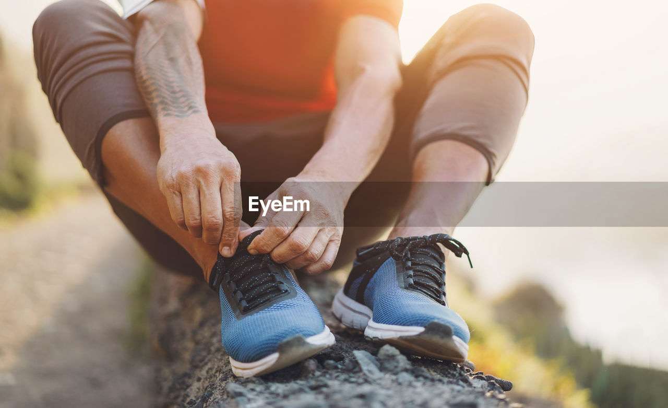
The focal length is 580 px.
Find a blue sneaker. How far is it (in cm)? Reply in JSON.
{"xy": [265, 314], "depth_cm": 60.8}
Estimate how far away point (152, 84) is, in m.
0.73
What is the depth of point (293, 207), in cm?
65.4
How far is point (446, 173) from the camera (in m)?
0.75
